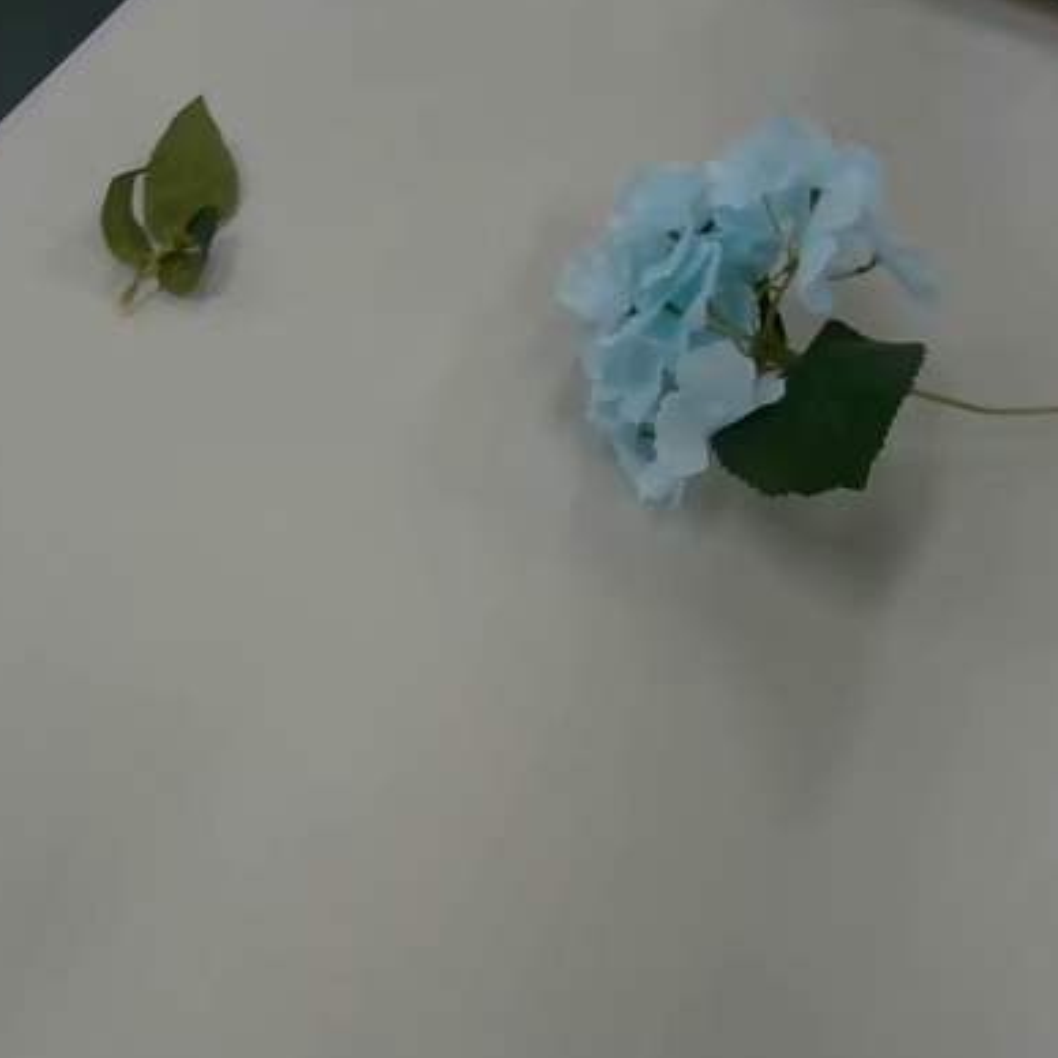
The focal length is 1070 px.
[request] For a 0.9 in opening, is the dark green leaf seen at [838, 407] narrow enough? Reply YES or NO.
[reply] NO
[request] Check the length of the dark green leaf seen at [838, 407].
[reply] 3.0 in
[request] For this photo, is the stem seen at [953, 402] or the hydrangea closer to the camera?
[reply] the hydrangea
